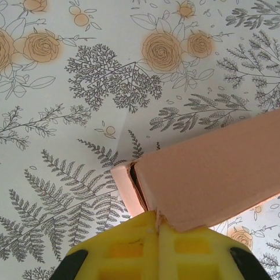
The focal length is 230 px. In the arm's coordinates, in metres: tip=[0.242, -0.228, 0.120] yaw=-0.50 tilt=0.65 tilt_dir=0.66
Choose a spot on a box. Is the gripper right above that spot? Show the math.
Box: pixel (240, 169)
Spot straight below the gripper: (124, 198)
Gap right in the picture ≈ 0.033 m
Gap up in the picture ≈ 0.021 m
Picture right, in the arm's axes = (cos(yaw), sin(yaw)) = (cos(-0.50), sin(-0.50)) = (0.878, -0.479)
Picture up, in the arm's axes = (-sin(yaw), cos(yaw)) = (0.479, 0.878)
Move = gap right × picture right + gap up × picture up = 0.033 × (0.878, -0.479) + 0.021 × (0.479, 0.878) = (0.039, 0.003) m
Goal = tip + move = (0.242, -0.228) + (0.039, 0.003) = (0.281, -0.225) m
Length of the move = √(0.039² + 0.003²) = 0.039 m
Lined up (within 0.02 m)? 0.039 ≥ 0.02, so no
